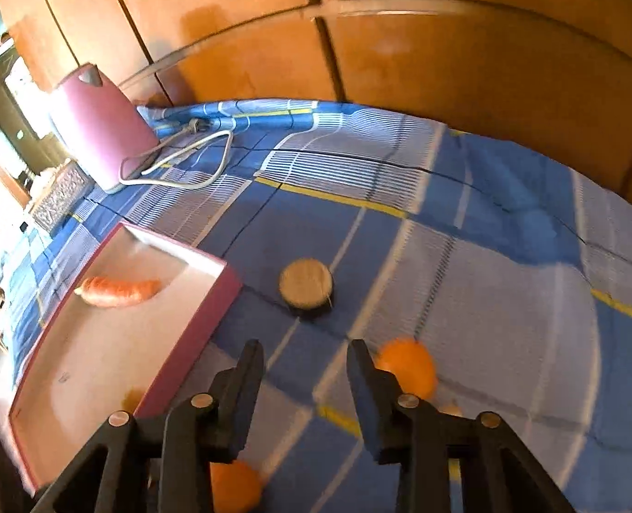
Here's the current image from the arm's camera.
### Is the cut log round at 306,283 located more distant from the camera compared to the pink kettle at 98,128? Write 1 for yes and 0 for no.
0

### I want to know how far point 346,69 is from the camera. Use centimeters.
about 29.0 centimeters

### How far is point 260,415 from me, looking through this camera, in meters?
about 0.153 meters

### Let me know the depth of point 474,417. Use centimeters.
about 12.5 centimeters

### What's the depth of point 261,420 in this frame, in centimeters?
about 15.1 centimeters

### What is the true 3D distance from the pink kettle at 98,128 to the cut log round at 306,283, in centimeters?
about 42.8 centimeters

